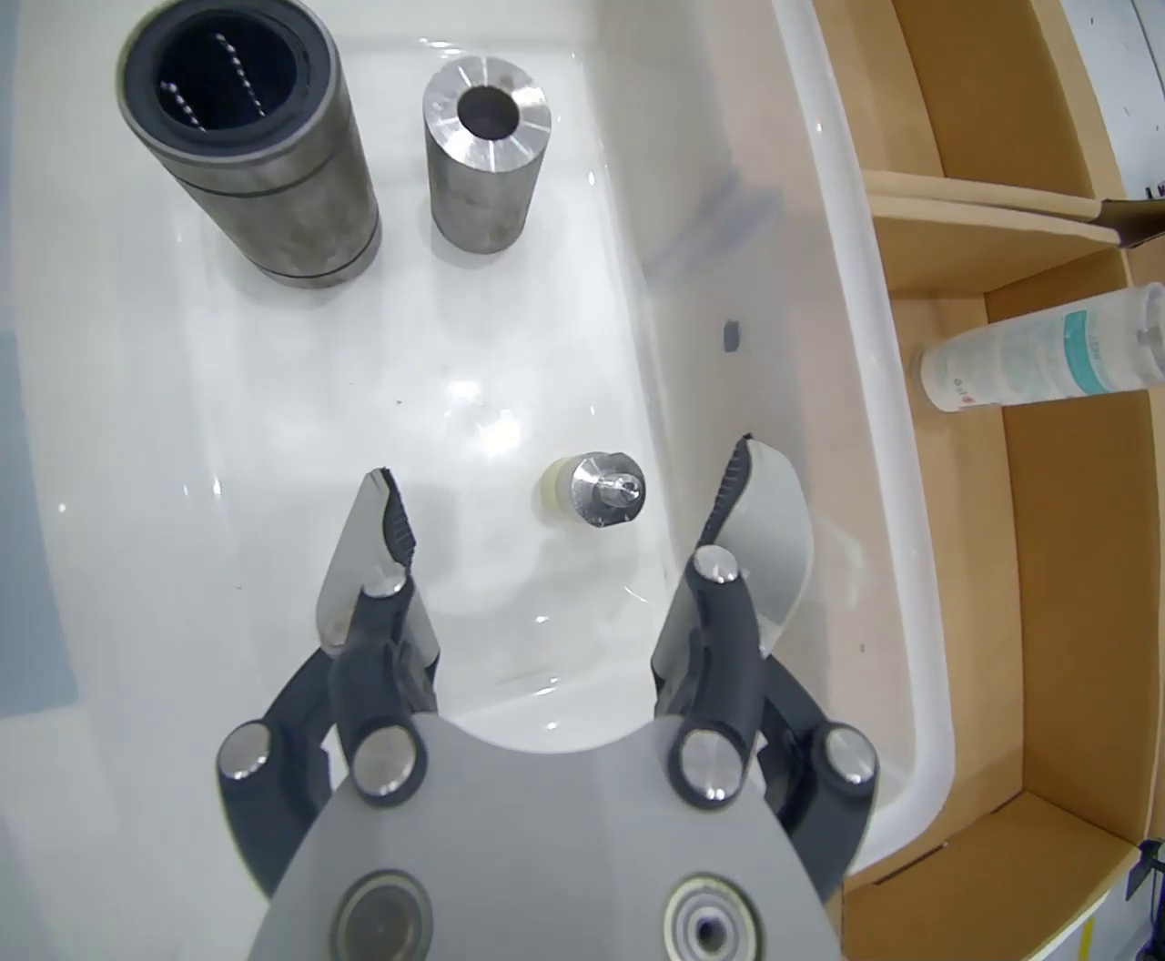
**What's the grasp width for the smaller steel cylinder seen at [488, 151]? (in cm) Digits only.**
3.8

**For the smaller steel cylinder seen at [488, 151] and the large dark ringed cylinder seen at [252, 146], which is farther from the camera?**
smaller steel cylinder

